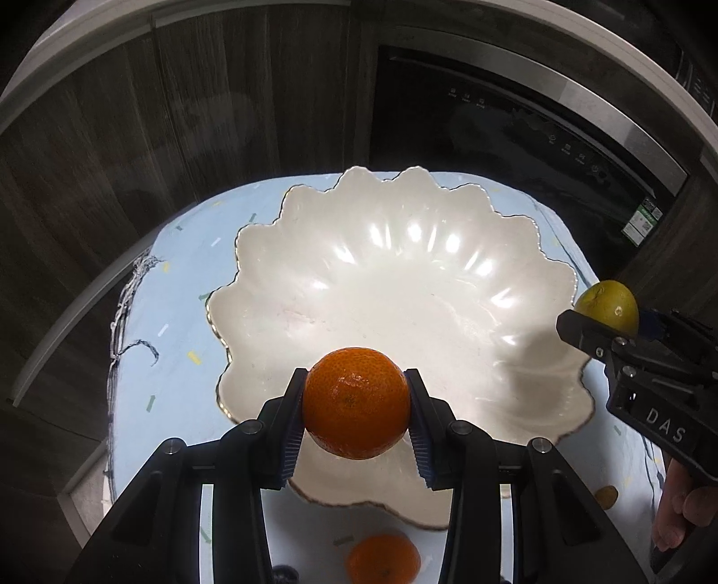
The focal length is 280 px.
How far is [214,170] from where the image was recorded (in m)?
0.378

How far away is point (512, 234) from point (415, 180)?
108 mm

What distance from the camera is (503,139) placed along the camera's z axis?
356mm

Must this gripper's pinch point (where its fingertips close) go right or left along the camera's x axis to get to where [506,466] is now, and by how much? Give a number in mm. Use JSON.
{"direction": "right", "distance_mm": 44}

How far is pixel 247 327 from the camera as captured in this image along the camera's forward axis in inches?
6.97

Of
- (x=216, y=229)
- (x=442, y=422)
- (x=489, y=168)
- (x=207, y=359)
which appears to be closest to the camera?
(x=442, y=422)

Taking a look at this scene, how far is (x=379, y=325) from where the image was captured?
225 millimetres

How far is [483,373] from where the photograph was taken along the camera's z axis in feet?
0.667

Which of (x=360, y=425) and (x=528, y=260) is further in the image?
(x=528, y=260)

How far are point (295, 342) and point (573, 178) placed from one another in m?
0.476

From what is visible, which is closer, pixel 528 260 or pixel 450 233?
pixel 528 260

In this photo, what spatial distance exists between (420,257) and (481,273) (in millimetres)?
63

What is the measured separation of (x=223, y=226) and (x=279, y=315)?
0.522ft

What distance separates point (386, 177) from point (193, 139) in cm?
30.0

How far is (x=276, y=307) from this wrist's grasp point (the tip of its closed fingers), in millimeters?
102

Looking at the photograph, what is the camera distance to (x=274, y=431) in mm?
75

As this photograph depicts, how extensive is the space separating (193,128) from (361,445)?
17.62 inches

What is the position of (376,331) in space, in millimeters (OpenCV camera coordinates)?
(18, 21, 222)

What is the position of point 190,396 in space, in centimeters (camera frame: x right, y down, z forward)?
(-13.1, 7.3, 18.3)

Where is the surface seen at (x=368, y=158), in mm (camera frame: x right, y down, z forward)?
(33, -360, 602)

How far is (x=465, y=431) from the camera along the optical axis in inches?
2.77

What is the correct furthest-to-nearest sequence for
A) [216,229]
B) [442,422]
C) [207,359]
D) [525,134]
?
[525,134] > [216,229] > [207,359] > [442,422]

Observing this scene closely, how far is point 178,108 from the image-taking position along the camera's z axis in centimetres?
25.2

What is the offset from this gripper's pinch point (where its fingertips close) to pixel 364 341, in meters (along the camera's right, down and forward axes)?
(0.008, -0.006, 0.086)

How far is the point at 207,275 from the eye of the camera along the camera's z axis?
0.811 feet

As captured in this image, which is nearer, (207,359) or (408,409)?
(408,409)

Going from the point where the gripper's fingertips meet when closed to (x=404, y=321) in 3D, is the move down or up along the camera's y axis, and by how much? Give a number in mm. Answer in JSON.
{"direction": "up", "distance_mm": 22}
